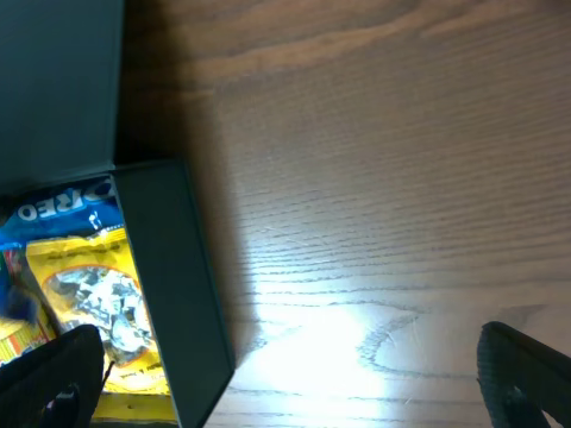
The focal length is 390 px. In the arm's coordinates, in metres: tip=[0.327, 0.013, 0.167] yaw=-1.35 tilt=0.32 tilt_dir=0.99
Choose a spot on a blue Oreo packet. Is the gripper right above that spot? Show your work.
Blue Oreo packet: at (73, 208)
Spot straight below the gripper: (346, 213)
Error right in the image ≈ -0.186 m
Error up in the image ≈ 0.002 m
Image right, in the arm's axes = (cos(yaw), sin(yaw)) = (cos(-1.35), sin(-1.35)) = (0.219, -0.976)
Image up, in the arm's axes = (-sin(yaw), cos(yaw)) = (0.976, 0.219)
Move = error right × image right + error up × image up = -0.186 × (0.219, -0.976) + 0.002 × (0.976, 0.219) = (-0.039, 0.182) m
Target = tip + move = (0.327, 0.013) + (-0.039, 0.182) = (0.288, 0.195) m
Length of the move = √((-0.039)² + 0.182²) = 0.186 m
Lined up (within 0.02 m)? 0.186 ≥ 0.02, so no
